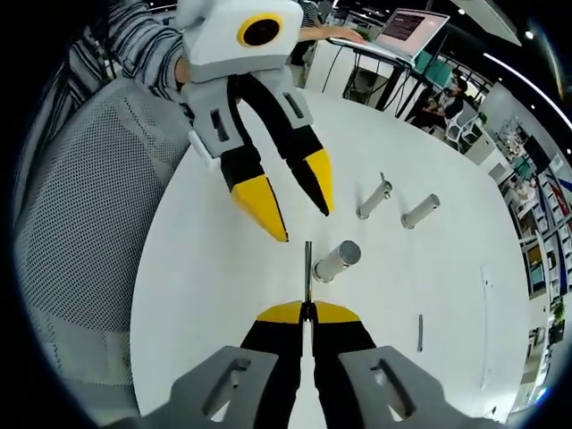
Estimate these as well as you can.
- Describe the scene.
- Two grippers with yellow-tipped jaws are over a white table, and the nearer one holds a thin metal rod upright near a silvery cylinder. A few other metal parts lie or stand on the table. Behind it are an open laptop, a seated person and shelves in a bright office-like room.
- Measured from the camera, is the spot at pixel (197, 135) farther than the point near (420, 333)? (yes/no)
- No.
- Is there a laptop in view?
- Yes, an open laptop is at the top of the photo.
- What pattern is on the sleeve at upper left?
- The sleeve has dark and light stripes.
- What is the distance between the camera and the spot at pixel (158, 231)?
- About 6.7 inches.
